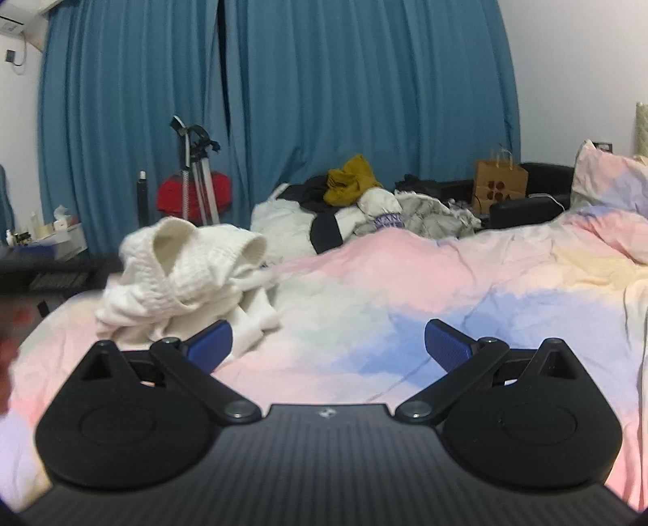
### What distance separates the spot at pixel (169, 286) from the spot at pixel (378, 166) in cm? Write numbers in words.
One hundred forty-four centimetres

### In terms of distance to the camera, which is greater: the spot at pixel (490, 36) or the spot at pixel (402, 329)?
The spot at pixel (490, 36)

### Tell me the distance from the viewpoint to the pastel duvet at (445, 291). I need it in cm. Write numbers in words.
Forty-four centimetres

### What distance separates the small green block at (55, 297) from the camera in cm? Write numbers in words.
Can't see any small green block

